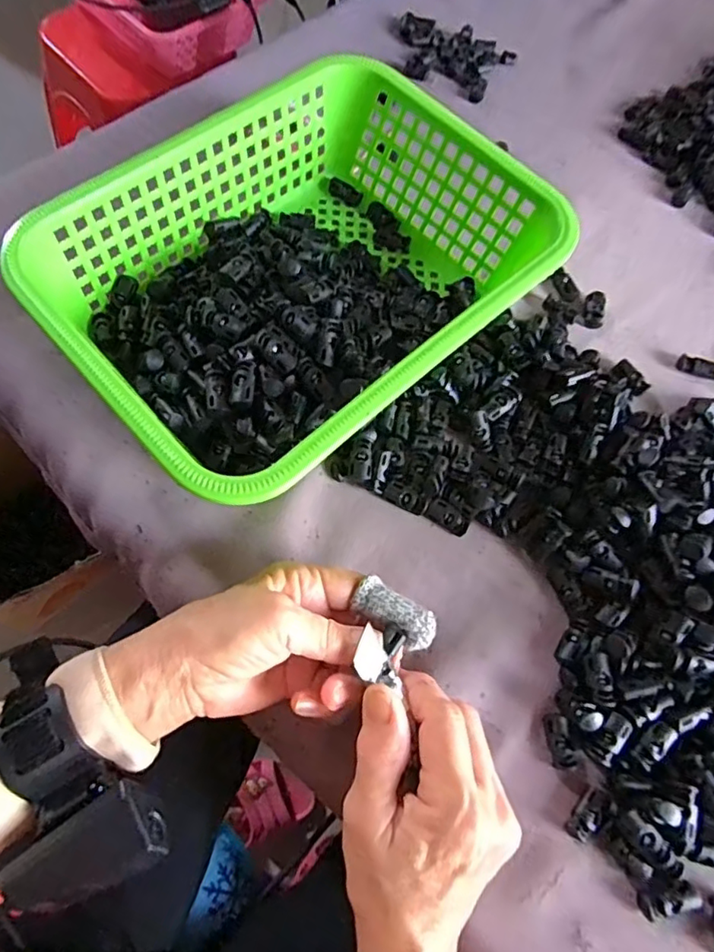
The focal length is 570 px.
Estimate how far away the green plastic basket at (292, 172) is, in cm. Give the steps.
Edges: (109, 409), (463, 120)
Actual span ~ 29.4 cm
Span in the image = sqrt((463 - 109)**2 + (409 - 120)**2) = 457 px
Distance from the camera = focal length * actual span / span in the image = 570 * 29.4 / 457 = 36.7 cm
